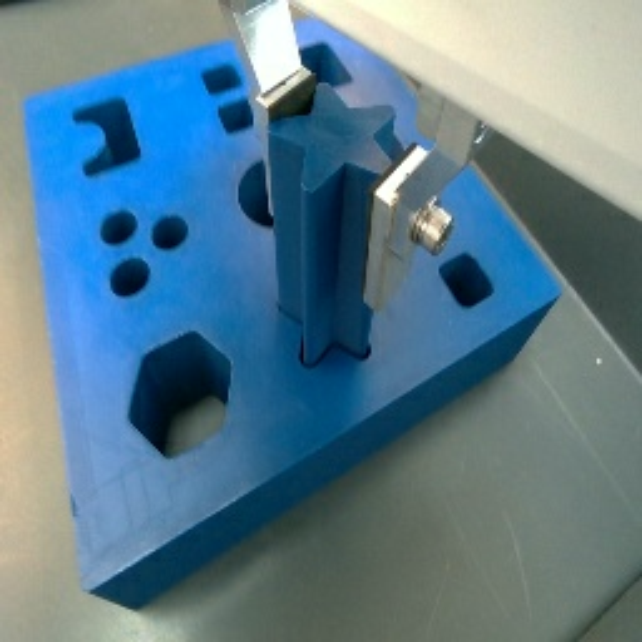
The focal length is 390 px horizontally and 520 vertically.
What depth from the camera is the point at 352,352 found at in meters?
0.168

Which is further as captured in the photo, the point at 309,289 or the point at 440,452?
the point at 440,452

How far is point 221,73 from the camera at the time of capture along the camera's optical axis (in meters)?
0.264

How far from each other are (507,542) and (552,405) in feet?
0.230

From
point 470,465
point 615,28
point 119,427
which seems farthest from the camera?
point 470,465

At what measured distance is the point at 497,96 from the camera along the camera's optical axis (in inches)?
2.87

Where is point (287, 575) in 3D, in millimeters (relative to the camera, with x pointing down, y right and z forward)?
(88, -12, 180)

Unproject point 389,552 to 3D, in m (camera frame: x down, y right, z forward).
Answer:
(0.083, 0.036, 0.186)

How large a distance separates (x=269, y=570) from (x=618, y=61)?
0.181 m

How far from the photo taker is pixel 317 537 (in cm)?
18.7

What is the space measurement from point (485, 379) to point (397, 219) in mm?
155

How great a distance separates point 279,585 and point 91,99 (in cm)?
23.8

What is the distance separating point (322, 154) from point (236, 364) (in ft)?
0.268

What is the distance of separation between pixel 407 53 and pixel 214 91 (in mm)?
220

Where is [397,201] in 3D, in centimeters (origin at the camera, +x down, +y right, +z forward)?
(-2.3, 2.1, 10.0)

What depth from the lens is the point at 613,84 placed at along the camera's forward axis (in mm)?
61

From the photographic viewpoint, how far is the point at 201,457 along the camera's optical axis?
0.490ft

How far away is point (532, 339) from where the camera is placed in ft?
0.792

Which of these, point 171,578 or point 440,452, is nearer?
point 171,578

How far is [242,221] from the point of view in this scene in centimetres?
20.2

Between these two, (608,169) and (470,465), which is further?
(470,465)

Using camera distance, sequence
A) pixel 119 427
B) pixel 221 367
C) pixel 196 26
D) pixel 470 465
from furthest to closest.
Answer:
pixel 196 26
pixel 470 465
pixel 221 367
pixel 119 427

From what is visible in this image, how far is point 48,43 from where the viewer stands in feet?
1.160
